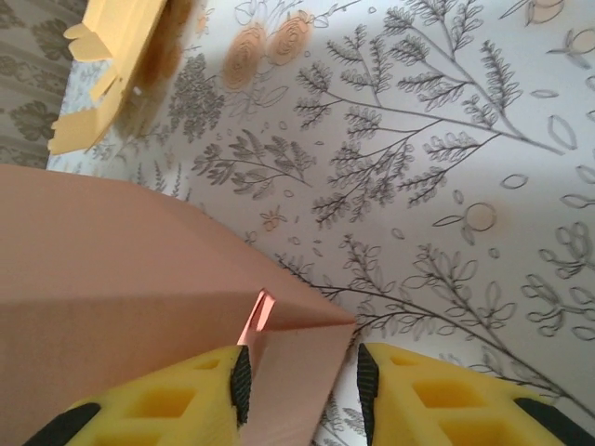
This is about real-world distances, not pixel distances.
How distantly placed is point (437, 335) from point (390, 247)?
33 millimetres

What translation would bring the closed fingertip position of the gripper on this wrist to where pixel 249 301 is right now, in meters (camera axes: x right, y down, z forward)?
(-0.016, -0.013, 0.010)

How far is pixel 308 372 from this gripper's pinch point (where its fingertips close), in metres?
0.026

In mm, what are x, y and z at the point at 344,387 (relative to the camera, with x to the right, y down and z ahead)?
(16, 61, 133)

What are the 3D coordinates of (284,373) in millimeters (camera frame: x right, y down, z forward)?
(-5, 45, 108)

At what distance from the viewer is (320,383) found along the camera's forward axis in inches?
4.92

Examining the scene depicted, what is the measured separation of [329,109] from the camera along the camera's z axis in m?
0.162

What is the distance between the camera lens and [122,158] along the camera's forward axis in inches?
13.35

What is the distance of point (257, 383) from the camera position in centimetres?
10.1

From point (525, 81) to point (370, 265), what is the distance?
0.076m

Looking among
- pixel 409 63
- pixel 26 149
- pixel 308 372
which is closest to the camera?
pixel 308 372

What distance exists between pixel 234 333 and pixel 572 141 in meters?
0.106

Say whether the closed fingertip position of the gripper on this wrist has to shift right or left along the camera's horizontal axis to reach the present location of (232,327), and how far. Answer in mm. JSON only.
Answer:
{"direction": "left", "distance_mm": 20}

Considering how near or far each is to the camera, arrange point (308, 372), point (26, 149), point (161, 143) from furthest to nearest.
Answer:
point (26, 149)
point (161, 143)
point (308, 372)

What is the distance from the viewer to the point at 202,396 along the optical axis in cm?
6.5

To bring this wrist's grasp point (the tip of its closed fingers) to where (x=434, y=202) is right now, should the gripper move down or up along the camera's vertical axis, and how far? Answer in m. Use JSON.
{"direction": "up", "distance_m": 0.043}

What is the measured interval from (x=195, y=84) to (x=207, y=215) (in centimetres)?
10.4

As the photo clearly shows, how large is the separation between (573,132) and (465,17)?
0.186 ft

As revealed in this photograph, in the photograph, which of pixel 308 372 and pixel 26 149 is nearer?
pixel 308 372

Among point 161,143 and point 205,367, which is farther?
point 161,143

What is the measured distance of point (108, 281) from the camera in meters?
0.082

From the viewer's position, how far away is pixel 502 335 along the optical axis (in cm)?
10.1

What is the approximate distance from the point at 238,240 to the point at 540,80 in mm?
137

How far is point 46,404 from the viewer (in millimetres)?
69

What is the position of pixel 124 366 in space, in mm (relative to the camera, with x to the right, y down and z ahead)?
(-39, 32, 79)

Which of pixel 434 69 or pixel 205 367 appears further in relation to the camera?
pixel 434 69

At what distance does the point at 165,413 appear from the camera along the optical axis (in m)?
0.071
